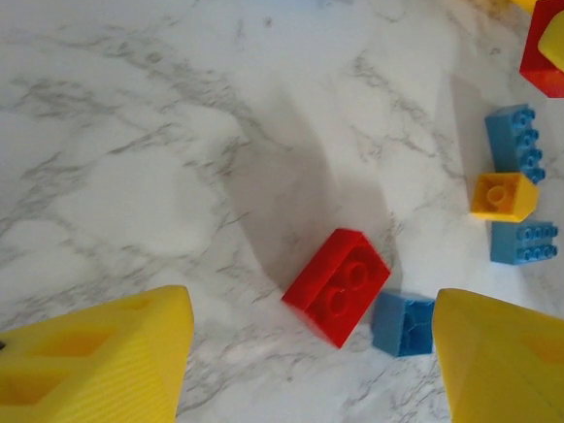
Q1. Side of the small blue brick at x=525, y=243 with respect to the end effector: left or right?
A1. For the small blue brick at x=525, y=243, it's right.

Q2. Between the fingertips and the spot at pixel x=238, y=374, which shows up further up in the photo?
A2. In the photo, the fingertips appear further up.

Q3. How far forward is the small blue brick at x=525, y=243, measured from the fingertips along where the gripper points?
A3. About 16.4 cm.

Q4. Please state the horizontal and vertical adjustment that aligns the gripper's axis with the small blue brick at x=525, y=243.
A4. It's 16.1 cm to the right and 10.5 cm down in the gripper's frame.

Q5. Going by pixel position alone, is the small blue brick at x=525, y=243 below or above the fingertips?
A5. The small blue brick at x=525, y=243 appears above the fingertips in the shot.

